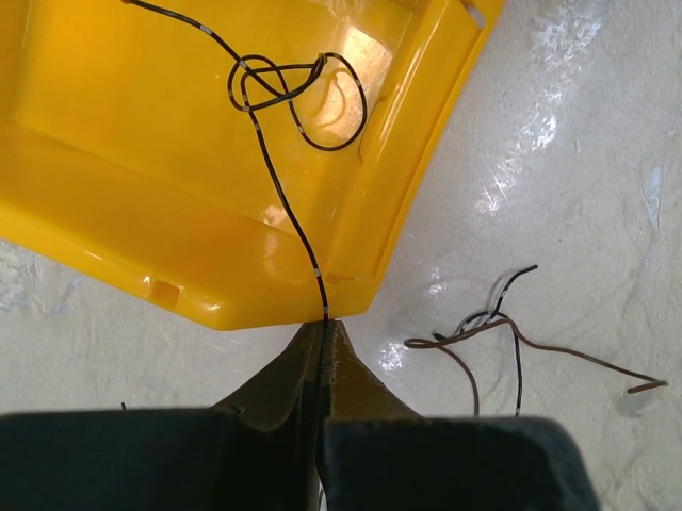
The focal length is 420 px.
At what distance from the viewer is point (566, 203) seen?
0.169m

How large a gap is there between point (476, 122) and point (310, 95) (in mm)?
67

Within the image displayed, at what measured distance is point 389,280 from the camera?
182 mm

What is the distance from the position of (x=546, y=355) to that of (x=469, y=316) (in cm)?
3.9

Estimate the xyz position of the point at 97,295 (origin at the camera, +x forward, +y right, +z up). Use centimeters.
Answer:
(19.3, -11.7, -1.7)

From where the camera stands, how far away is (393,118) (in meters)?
0.123

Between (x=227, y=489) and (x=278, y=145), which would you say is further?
(x=278, y=145)

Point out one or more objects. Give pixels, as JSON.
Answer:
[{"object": "black cable", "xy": [280, 192]}]

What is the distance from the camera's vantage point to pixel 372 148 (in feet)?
0.415

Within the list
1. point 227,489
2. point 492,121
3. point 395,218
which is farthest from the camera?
point 492,121

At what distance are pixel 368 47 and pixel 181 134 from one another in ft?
0.272

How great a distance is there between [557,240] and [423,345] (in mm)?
73

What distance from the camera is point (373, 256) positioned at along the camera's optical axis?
14.4 cm

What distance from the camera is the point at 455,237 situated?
176 millimetres

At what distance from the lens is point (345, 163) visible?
0.169 metres

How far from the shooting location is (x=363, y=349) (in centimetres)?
19.0

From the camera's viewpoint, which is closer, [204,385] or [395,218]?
[395,218]

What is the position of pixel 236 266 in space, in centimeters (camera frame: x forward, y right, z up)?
(12.3, -3.3, -0.2)
